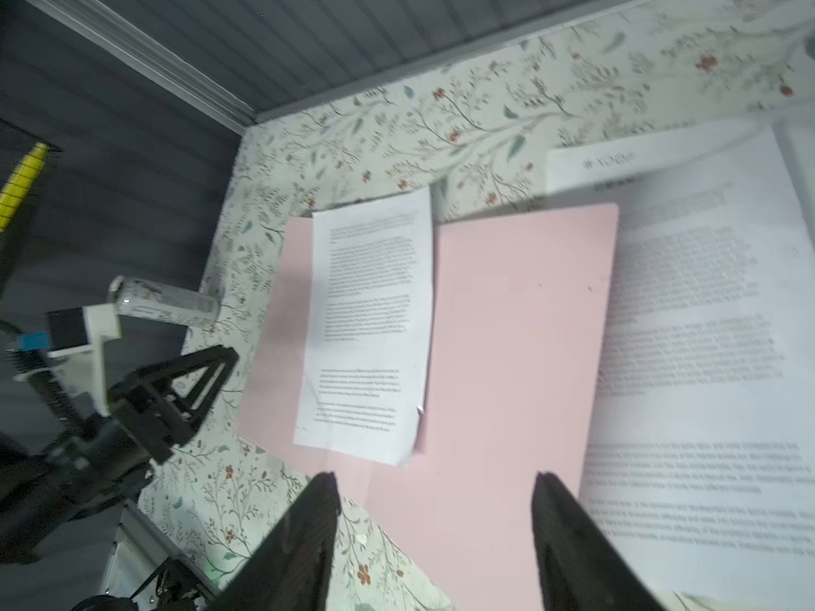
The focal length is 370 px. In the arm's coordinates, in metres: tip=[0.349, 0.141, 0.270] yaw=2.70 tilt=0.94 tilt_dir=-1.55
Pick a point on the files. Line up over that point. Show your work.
Files: at (372, 312)
Going straight down, the gripper lands at: (599, 441)
Gap right in the picture: about -0.249 m
Gap up in the picture: about 0.137 m
Picture right, in the arm's axes = (cos(yaw), sin(yaw)) = (cos(2.70), sin(2.70)) = (-0.904, 0.427)
Picture up, in the arm's axes = (-sin(yaw), cos(yaw)) = (-0.427, -0.904)
Move = gap right * picture right + gap up * picture up = -0.249 * (-0.904, 0.427) + 0.137 * (-0.427, -0.904) = (0.167, -0.230) m
Target = tip + move = (0.349, 0.141) + (0.167, -0.230) = (0.516, -0.089) m
Distance to move = sqrt(0.167^2 + (-0.230)^2) = 0.284 m
Lined up to begin with (within 0.02 m)? 0.284 >= 0.02, so no
